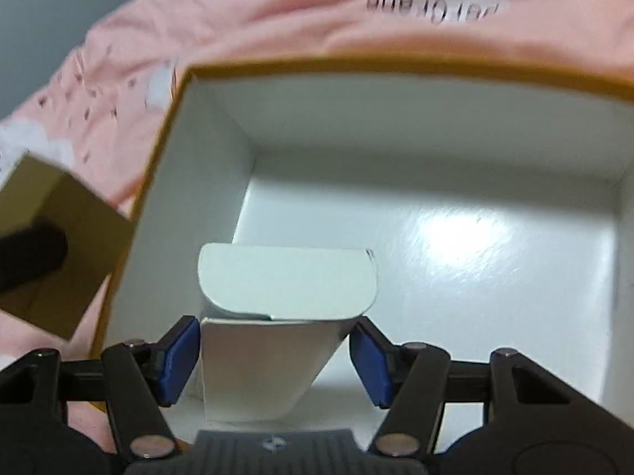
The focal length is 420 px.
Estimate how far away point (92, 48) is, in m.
0.513
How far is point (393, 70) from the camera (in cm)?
20.0
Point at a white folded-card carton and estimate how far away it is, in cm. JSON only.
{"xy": [281, 307], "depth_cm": 10.9}
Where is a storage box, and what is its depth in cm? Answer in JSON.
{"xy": [522, 209], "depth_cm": 24.8}
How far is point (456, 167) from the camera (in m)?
0.275
